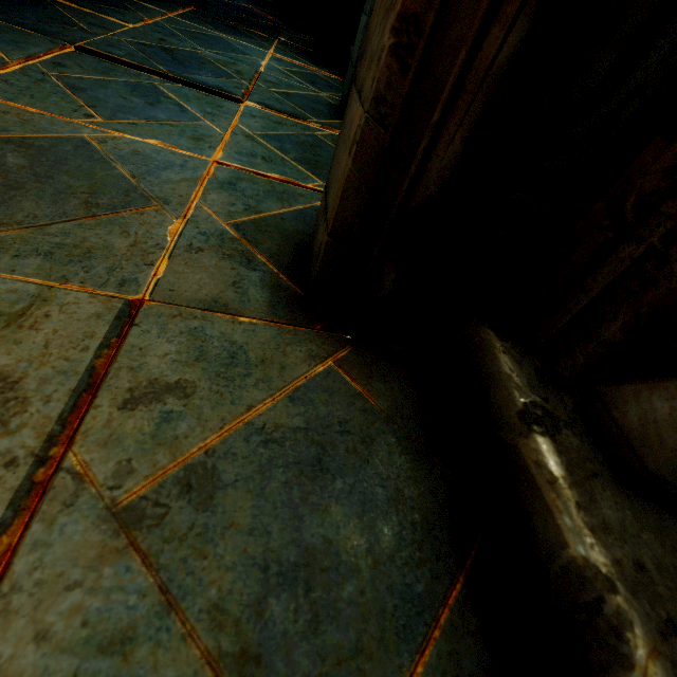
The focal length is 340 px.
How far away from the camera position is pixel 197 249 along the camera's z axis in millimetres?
1264

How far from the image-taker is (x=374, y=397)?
102cm

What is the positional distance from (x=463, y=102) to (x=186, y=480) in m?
0.96

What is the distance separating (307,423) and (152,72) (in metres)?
2.81

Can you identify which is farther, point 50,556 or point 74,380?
point 74,380

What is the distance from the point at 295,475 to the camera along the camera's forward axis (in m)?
0.79

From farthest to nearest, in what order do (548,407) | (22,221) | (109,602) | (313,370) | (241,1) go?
(241,1)
(22,221)
(313,370)
(548,407)
(109,602)

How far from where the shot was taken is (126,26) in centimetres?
290

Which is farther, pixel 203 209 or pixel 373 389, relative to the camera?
pixel 203 209

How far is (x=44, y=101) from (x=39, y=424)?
1.84m

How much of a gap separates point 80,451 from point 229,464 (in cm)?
30

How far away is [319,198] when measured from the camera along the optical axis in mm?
1848

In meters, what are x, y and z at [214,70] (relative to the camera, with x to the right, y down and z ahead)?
(-1.01, -2.19, 2.76)

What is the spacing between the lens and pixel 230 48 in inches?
138

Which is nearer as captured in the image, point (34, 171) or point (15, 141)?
point (34, 171)

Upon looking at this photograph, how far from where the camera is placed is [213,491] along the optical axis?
28.3 inches

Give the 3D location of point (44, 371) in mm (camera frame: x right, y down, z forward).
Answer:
(-674, 77, 777)

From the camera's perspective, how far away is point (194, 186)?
153 cm

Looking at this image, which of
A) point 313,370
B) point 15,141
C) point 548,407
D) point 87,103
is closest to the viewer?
point 548,407

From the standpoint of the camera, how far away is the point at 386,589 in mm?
693

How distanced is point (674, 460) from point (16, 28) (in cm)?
371

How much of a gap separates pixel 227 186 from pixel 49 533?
4.91 ft

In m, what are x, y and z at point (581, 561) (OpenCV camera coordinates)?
(0.41, 0.37, 0.56)
